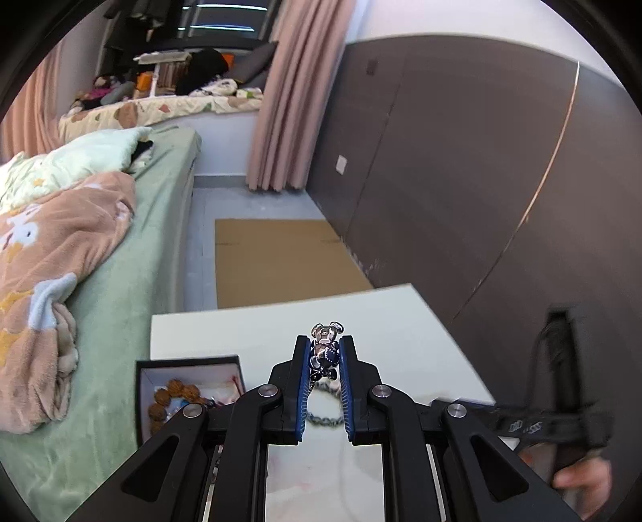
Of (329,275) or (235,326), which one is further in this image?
(329,275)

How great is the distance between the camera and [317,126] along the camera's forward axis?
1.376m

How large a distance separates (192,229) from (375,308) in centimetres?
110.7

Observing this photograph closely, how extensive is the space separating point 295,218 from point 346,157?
1.541ft

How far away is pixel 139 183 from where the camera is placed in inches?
20.40

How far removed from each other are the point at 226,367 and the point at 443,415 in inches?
7.80

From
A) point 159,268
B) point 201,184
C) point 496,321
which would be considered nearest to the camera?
point 159,268

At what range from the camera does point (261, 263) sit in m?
1.075

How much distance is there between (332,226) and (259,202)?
1.607 ft

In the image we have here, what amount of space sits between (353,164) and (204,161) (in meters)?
0.976

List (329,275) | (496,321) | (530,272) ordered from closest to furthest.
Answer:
(530,272) → (496,321) → (329,275)

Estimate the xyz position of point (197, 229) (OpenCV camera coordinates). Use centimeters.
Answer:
(-65.2, -26.0, 114.7)

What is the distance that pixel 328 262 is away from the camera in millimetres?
1191

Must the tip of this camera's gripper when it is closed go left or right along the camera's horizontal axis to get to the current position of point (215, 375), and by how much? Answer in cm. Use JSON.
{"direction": "left", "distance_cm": 10.6}

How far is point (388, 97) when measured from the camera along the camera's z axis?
2.873 feet

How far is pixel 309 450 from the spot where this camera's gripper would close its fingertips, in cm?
16.1

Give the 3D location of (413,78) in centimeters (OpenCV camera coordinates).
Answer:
(37.6, -83.6, 72.2)

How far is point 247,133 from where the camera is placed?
136.1 centimetres

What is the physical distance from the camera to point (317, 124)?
1369mm

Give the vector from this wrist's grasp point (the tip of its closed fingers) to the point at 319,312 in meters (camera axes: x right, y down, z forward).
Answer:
(-0.004, 0.014, 0.223)

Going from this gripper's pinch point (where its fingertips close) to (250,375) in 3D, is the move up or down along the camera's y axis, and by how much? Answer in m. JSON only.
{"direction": "down", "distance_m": 0.075}

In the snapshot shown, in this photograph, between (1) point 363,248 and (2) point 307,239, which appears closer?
(1) point 363,248

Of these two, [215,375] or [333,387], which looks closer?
[215,375]

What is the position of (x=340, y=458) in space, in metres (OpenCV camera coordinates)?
(0.019, 0.187, 0.208)

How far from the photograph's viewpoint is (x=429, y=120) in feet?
2.346

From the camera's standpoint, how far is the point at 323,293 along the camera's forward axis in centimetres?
103.0

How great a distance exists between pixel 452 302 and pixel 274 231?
939 millimetres
